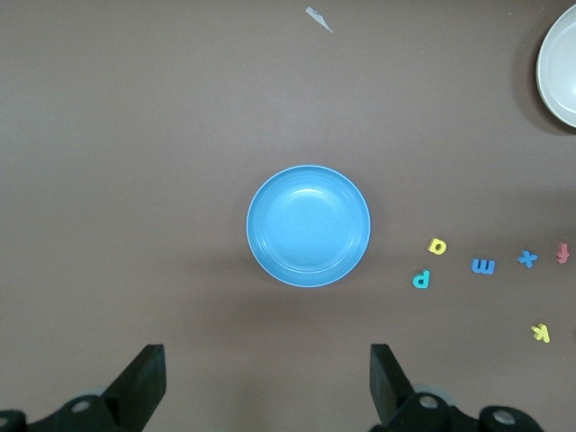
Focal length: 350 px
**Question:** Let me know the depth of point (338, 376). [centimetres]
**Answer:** 61.4 cm.

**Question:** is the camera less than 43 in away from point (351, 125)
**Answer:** Yes.

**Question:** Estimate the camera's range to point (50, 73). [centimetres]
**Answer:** 55.4 cm.

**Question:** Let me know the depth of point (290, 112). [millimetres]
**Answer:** 558 mm.

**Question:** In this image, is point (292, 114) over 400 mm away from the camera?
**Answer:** Yes.

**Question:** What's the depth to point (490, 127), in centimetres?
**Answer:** 55.7 cm.

